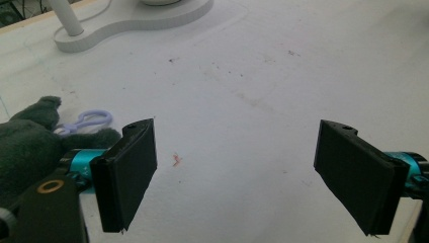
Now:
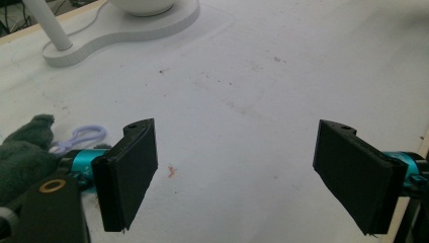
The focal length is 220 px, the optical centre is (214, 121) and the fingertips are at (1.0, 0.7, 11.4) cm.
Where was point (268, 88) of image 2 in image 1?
[280, 81]
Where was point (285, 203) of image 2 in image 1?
[294, 199]
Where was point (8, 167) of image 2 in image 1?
[11, 144]
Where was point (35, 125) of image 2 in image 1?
[42, 105]
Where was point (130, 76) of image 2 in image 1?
[139, 64]
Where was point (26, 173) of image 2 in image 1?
[29, 151]
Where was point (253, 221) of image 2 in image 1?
[260, 216]
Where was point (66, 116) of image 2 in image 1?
[73, 101]
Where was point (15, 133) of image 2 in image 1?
[21, 112]
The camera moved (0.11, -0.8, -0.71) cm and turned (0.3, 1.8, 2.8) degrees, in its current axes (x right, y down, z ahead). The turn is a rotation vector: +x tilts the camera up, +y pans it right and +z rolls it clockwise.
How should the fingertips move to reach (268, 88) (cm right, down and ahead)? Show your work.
Match in image 1: (280, 81)
Lens distortion: small
Without the rotation = (280, 81) rotated by (-0.3, -1.8, -2.8) degrees = (271, 80)
Parallax in y = 80 − 88 = -8 px, too small to triangulate
Depth by eye ≈ 24.3 cm
Right of the camera = (x − centre x) × depth ÷ focal length = (268 − 214) × 24.3 ÷ 220 = 6.0 cm
Down from the camera = (y − centre y) × depth ÷ focal length = (88 − 121) × 24.3 ÷ 220 = -3.6 cm
From the fingertips = (right, down, depth) − fingertips = (6.0, -3.6, 24.3) − (1.0, 0.7, 11.4) = (5.0, -4.3, 12.9) cm
Between the fingers? no
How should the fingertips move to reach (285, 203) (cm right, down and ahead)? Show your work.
Match in image 1: (294, 199)
Lens distortion: small
Without the rotation = (294, 199) rotated by (-0.3, -1.8, -2.8) degrees = (290, 196)
Parallax in y = 196 − 203 = -7 px, too small to triangulate
Depth by eye ≈ 16.5 cm
Right of the camera = (x − centre x) × depth ÷ focal length = (285 − 214) × 16.5 ÷ 220 = 5.3 cm
Down from the camera = (y − centre y) × depth ÷ focal length = (203 − 121) × 16.5 ÷ 220 = 6.2 cm
From the fingertips = (right, down, depth) − fingertips = (5.3, 6.2, 16.5) − (1.0, 0.7, 11.4) = (4.3, 5.5, 5.1) cm
Between the fingers? no
